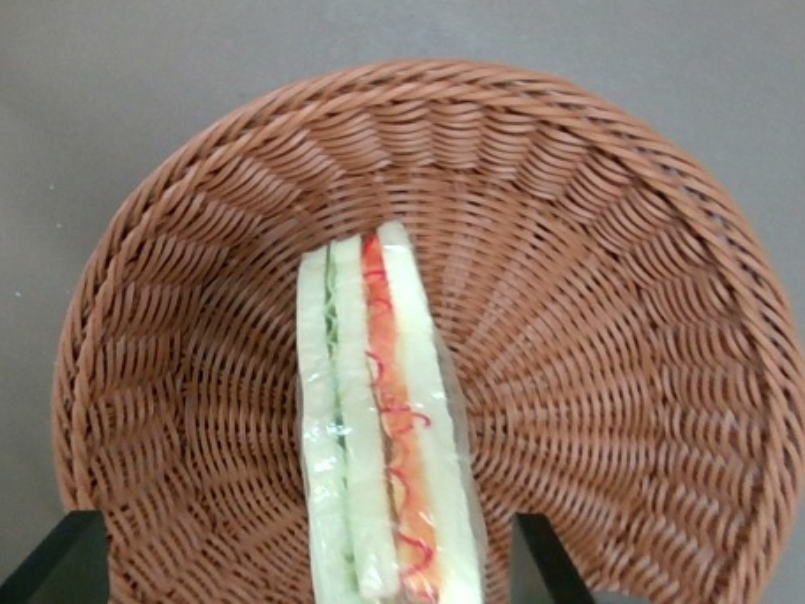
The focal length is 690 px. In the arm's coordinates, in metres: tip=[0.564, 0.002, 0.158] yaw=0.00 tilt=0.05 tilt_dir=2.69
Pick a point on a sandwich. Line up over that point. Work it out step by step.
Sandwich: pixel (383, 453)
Spot straight below the gripper: (335, 432)
Offset right in the picture ≈ 0.016 m
Offset up in the picture ≈ -0.005 m
Picture right, in the arm's axes = (cos(yaw), sin(yaw)) = (cos(0.00), sin(0.00)) = (1.000, 0.000)
Picture up, in the arm's axes = (-sin(yaw), cos(yaw)) = (0.000, 1.000)
Move = offset right · picture right + offset up · picture up = 0.016 · (1.000, 0.000) + (-0.005) · (0.000, 1.000) = (0.016, -0.005) m
Target = tip + move = (0.564, 0.002) + (0.016, -0.005) = (0.580, -0.003) m
Distance to move = √(0.016² + (-0.005)²) = 0.017 m
Lined up to begin with (within 0.02 m)? 0.017 < 0.02, so yes
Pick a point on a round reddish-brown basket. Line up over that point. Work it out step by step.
Round reddish-brown basket: pixel (625, 331)
Spot straight below the gripper: (335, 432)
Offset right in the picture ≈ 0.120 m
Offset up in the picture ≈ 0.020 m
Picture right, in the arm's axes = (cos(yaw), sin(yaw)) = (cos(0.00), sin(0.00)) = (1.000, 0.000)
Picture up, in the arm's axes = (-sin(yaw), cos(yaw)) = (0.000, 1.000)
Move = offset right · picture right + offset up · picture up = 0.120 · (1.000, 0.000) + 0.020 · (0.000, 1.000) = (0.120, 0.020) m
Target = tip + move = (0.564, 0.002) + (0.120, 0.020) = (0.684, 0.022) m
Distance to move = √(0.120² + 0.020²) = 0.122 m
Lined up to begin with (within 0.02 m)? 0.122 ≥ 0.02, so no
